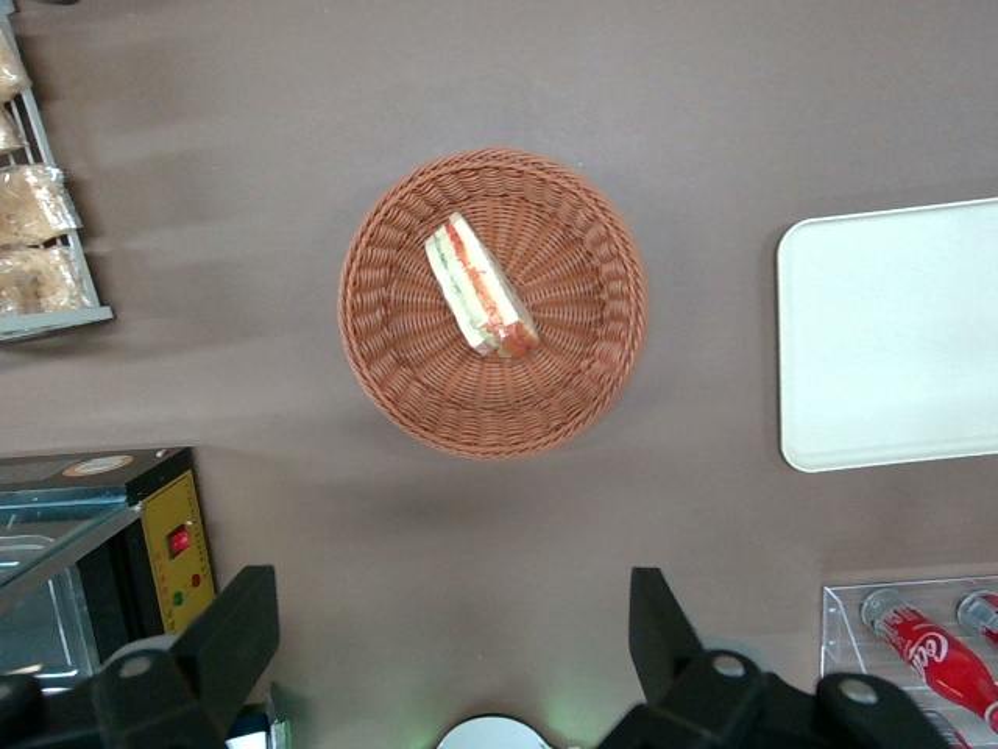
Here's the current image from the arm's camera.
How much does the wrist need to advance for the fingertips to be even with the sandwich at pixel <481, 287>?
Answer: 37.2 centimeters.
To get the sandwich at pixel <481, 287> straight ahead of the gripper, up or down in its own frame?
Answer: Up.
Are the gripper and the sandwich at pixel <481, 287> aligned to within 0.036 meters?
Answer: No.
